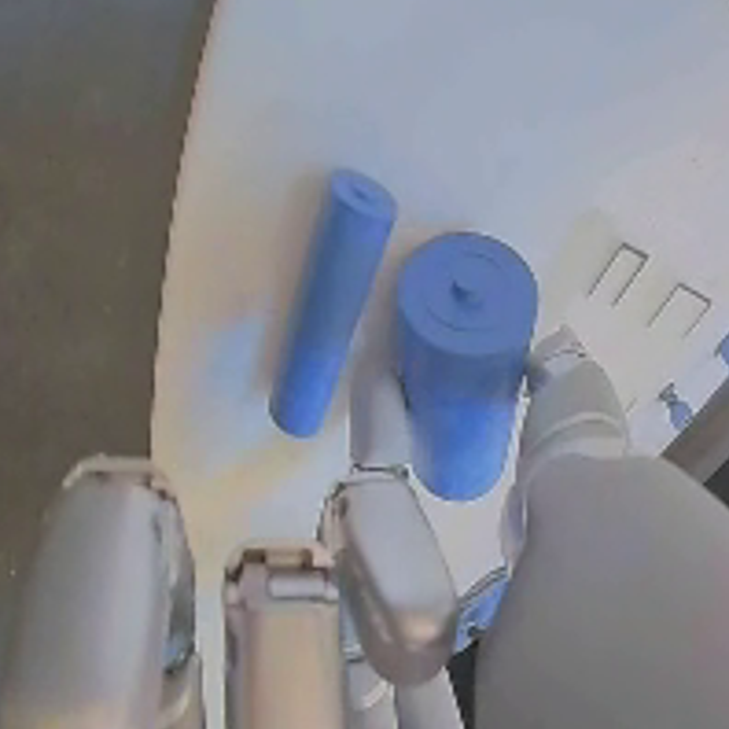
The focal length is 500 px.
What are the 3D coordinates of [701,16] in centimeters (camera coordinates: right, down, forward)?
(8.4, -8.2, 10.6)

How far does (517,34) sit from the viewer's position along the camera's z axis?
0.313ft

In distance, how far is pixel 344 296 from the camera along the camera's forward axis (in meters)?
0.099

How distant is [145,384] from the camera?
4.47 inches

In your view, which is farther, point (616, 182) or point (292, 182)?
point (616, 182)

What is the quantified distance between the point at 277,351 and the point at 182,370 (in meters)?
0.023

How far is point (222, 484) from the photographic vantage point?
141 millimetres

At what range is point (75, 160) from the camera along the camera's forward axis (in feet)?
0.261

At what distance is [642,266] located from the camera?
0.145 metres

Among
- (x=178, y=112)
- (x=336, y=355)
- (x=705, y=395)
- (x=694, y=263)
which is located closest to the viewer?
(x=178, y=112)

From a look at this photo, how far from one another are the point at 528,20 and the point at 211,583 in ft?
0.541

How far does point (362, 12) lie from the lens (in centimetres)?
8.2

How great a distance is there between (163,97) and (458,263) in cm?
6.8

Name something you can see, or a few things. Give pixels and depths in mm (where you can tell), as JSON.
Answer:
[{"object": "blue cylinder", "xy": [462, 355]}, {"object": "blue rod", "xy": [333, 296], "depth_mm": 99}]

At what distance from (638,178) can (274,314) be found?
11.2cm

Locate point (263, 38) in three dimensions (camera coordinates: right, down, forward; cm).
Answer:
(-1.8, -4.3, 7.9)

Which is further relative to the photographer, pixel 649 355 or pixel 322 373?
pixel 649 355

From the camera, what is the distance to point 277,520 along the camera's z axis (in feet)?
0.544
